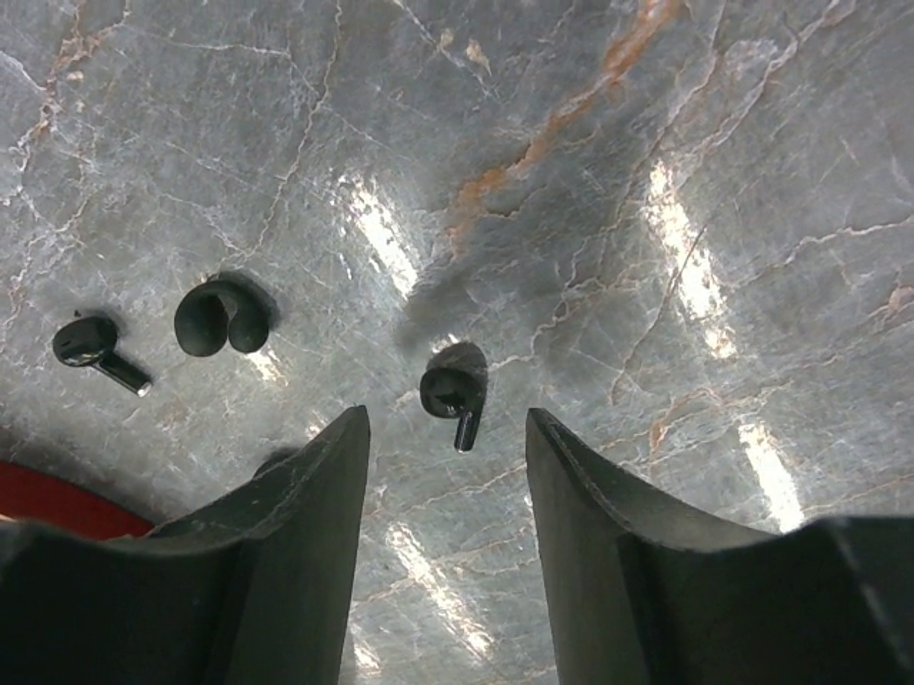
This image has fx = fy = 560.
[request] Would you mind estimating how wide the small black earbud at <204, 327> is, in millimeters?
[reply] 26 millimeters
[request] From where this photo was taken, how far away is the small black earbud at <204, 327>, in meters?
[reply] 0.162 meters
